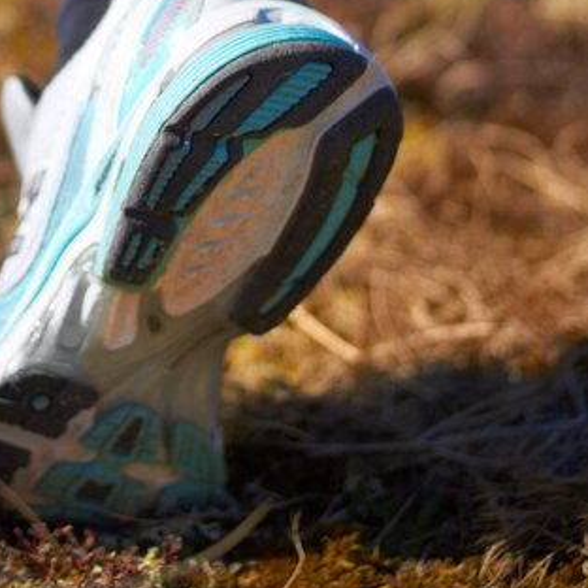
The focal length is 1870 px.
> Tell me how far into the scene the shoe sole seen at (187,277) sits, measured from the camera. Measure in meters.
0.69 m.
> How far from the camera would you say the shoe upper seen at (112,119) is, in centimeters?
70 cm.
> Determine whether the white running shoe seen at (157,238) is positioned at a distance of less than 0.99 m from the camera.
Yep.
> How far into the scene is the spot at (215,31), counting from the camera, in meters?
0.66 m.
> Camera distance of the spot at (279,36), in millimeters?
648 mm.
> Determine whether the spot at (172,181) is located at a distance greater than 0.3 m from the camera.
Yep.
